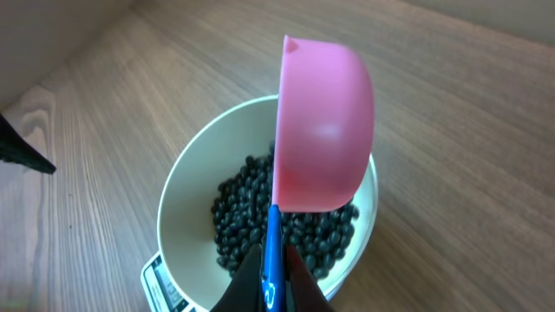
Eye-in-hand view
[INFO] camera range to the spot at <197, 276> (millimetres): 210
[INFO] 3D dist the spot at <197, 276> to the spot at <508, 16> (millimetres): 394
[INFO] the spot at <144, 294> distance from lens (millimetres): 312
[INFO] depth to the spot at <75, 44> (millimetres): 716
[INFO] the spot at <508, 16> camera distance (millimetres): 292
[INFO] camera-nearest of the spot at <88, 84> and the spot at <178, 110>: spot at <178, 110>
[INFO] depth reading for the spot at <538, 252> (millimetres): 206
[INFO] distance from the spot at <178, 110> to the spot at <75, 44> (millimetres): 498
